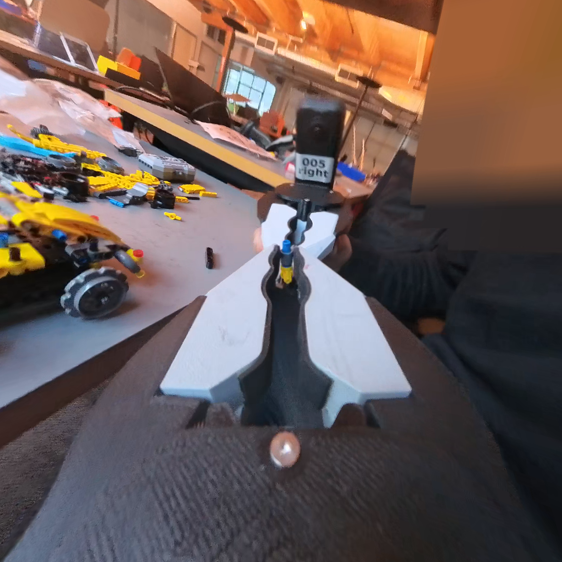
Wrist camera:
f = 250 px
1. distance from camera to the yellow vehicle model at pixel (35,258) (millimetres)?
158 millimetres
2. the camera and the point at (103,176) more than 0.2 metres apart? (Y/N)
Y
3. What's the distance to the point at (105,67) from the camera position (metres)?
1.787 metres
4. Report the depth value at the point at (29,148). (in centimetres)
37.4 centimetres
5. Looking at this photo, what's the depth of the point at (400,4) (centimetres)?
285.5 centimetres
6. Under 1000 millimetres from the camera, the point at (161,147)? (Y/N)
Y
